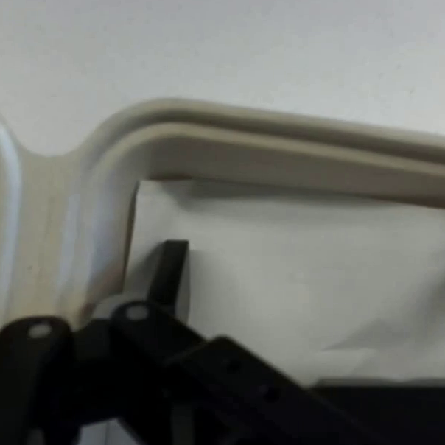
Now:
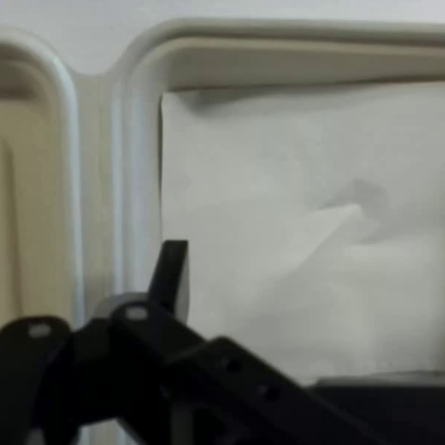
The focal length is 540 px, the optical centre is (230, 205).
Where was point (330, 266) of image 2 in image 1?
hidden
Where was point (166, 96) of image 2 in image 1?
[145, 185]
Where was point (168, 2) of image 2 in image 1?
[162, 74]
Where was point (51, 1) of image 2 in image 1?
[18, 55]
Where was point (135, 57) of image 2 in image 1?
[106, 139]
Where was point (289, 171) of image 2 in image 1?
[288, 296]
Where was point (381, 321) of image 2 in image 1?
out of view
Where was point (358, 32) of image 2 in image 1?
[402, 142]
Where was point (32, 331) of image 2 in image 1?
on the gripper
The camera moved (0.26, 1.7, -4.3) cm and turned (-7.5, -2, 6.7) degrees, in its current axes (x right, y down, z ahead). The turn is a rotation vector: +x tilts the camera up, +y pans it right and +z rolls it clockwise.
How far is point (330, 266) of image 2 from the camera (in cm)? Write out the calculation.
Match in image 1: hidden, so can't triangulate
Estimated depth ≈ 21.9 cm
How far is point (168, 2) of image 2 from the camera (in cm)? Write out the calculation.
Match in image 1: (162, 74)
Lens distortion: small
Without the rotation = (162, 74) rotated by (7.5, 2, -6.7) degrees = (159, 5)
Shift in x = 159 − 168 = -9 px, too small to triangulate
Estimated depth ≈ 20.1 cm
